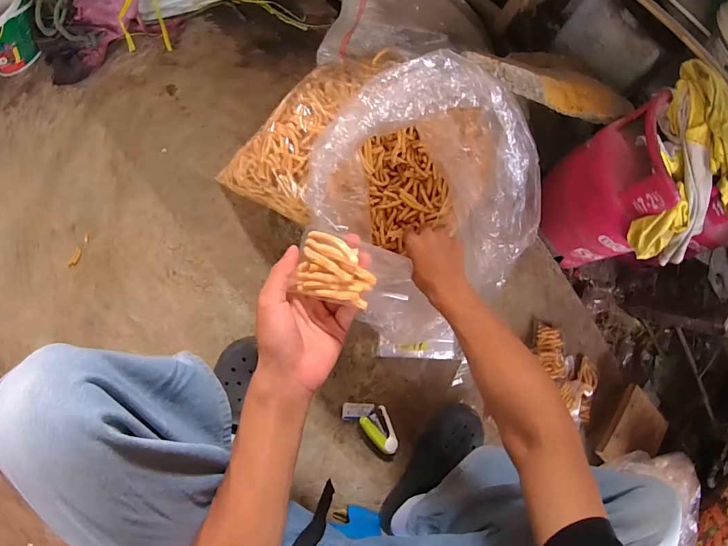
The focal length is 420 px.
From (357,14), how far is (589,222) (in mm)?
591

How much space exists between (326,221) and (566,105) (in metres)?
0.467

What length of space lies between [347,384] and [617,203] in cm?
55.1

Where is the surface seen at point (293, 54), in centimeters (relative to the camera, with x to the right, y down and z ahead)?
(-14.5, -47.5, 81.9)

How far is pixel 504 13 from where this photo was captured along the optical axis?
2.654 feet

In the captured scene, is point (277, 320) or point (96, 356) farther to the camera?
point (277, 320)

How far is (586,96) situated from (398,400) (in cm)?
63.7

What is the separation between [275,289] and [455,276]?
0.855 feet

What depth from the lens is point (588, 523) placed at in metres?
0.263

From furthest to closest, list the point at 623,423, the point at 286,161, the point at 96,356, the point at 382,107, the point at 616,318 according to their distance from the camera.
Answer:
the point at 616,318 → the point at 623,423 → the point at 286,161 → the point at 382,107 → the point at 96,356

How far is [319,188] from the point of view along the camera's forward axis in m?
0.525

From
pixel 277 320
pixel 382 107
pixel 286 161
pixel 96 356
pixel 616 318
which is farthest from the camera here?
pixel 616 318

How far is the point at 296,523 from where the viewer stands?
0.418 m

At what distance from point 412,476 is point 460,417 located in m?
0.136

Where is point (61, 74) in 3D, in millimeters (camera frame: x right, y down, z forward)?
(-672, -445, 687)

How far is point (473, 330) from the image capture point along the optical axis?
469 millimetres

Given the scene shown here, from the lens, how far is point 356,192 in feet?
1.898

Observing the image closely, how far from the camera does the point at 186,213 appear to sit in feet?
2.354

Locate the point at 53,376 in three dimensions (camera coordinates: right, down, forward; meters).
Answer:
(-0.197, 0.072, 0.212)

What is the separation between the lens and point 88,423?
0.689 ft

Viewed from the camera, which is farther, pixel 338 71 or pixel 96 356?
pixel 338 71

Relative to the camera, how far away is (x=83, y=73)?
0.704 metres
